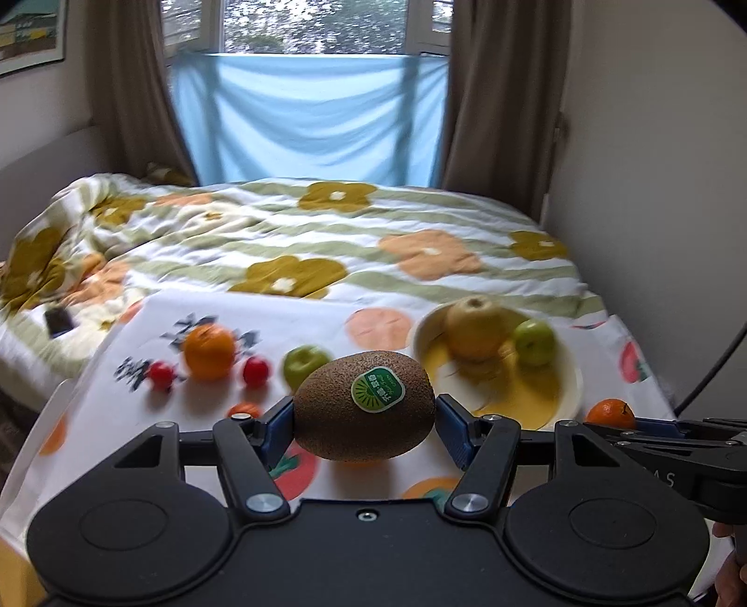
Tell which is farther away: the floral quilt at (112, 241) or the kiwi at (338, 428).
The floral quilt.
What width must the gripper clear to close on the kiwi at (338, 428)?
5.6cm.
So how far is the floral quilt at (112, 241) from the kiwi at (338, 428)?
115.6cm.
